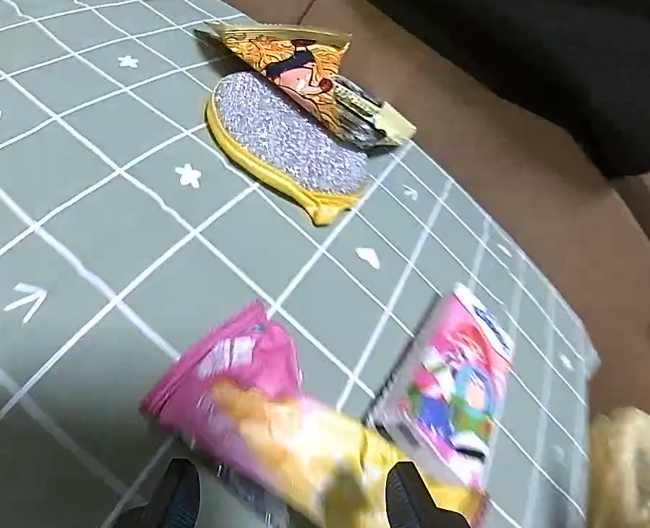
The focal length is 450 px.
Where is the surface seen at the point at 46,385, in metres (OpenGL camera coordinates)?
(-0.089, -0.035, -0.119)

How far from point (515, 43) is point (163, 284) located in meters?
0.30

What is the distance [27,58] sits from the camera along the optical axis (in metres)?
0.20

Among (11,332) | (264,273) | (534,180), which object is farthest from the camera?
(534,180)

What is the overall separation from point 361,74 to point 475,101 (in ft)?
0.34

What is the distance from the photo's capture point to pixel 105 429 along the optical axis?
0.400 feet

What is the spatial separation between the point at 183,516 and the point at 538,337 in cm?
31.1

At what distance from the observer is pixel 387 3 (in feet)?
1.07

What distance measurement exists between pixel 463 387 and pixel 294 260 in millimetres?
98

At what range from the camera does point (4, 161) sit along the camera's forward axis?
0.15 meters

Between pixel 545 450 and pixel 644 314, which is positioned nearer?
pixel 545 450

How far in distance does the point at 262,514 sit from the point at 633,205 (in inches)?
15.33

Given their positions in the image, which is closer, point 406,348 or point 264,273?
point 264,273

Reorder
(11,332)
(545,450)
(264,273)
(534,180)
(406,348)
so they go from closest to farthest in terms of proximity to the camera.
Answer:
(11,332)
(264,273)
(406,348)
(545,450)
(534,180)

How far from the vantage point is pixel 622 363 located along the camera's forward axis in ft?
1.32

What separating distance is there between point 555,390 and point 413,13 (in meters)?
0.32

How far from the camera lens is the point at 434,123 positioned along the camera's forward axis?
376 mm

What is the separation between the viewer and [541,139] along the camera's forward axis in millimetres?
341

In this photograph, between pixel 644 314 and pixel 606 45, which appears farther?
pixel 644 314

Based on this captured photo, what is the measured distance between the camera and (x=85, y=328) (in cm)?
13.7

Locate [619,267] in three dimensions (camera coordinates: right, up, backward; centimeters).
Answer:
(28.2, 1.1, -35.9)

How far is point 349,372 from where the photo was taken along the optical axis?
0.19 m

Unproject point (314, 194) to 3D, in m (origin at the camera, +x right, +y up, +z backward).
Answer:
(-0.005, 0.037, -0.235)
